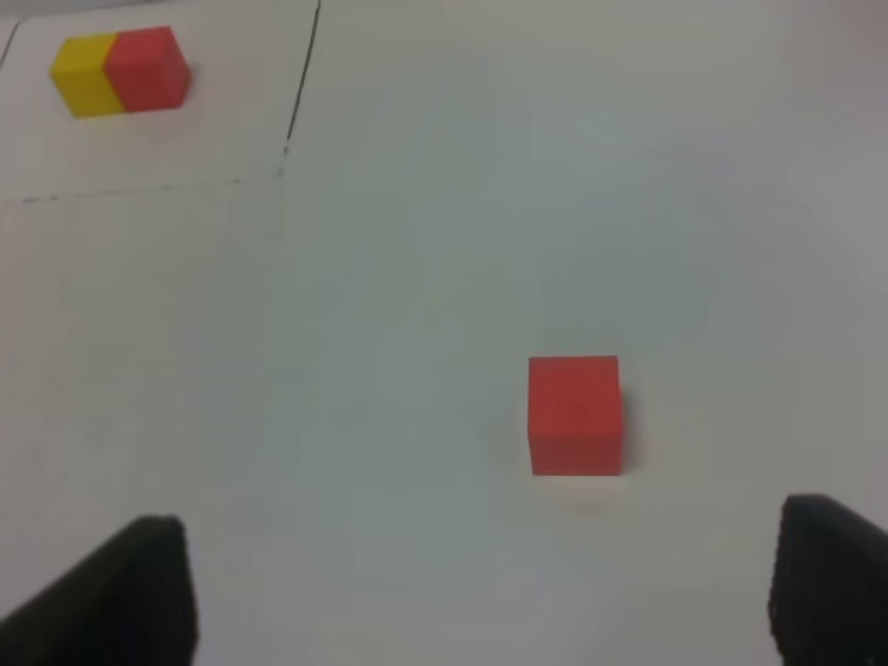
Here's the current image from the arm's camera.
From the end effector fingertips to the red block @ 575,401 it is 10.1 in.
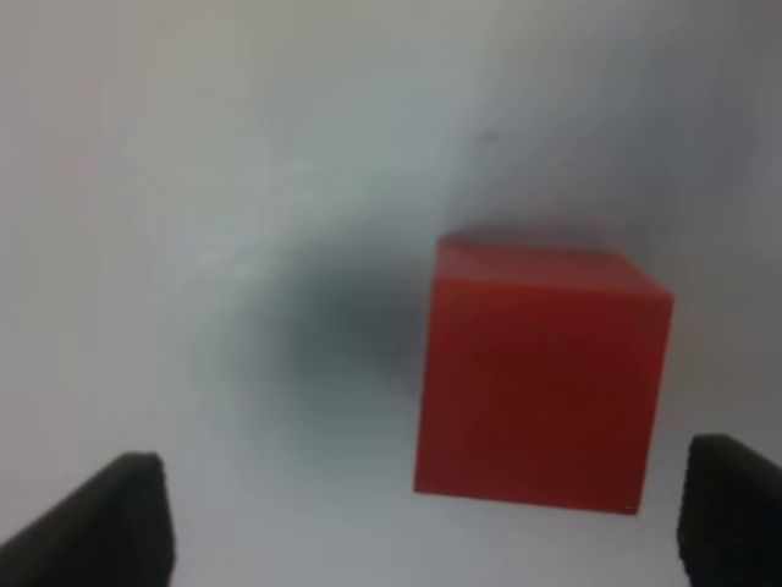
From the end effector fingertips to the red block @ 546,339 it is 1.3 in.
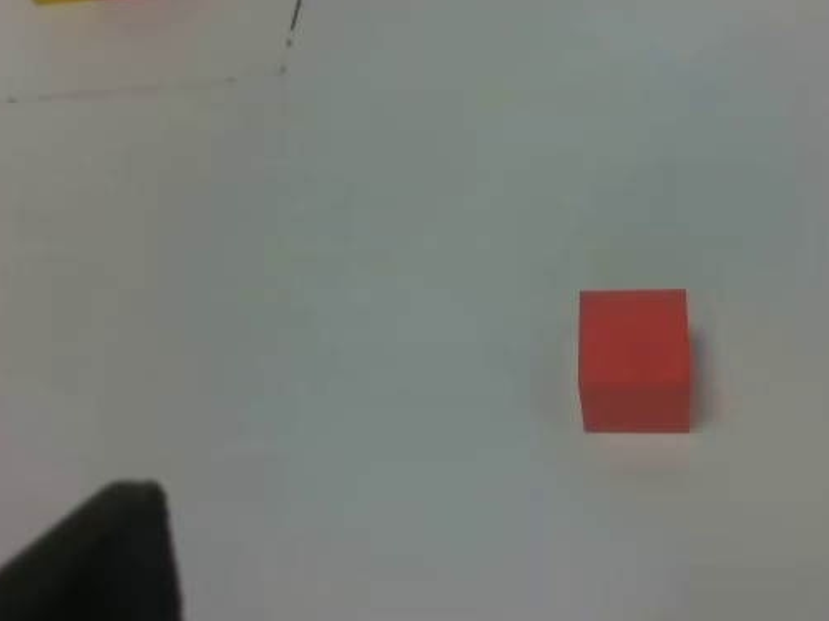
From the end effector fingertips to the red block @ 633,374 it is 9.8 in.
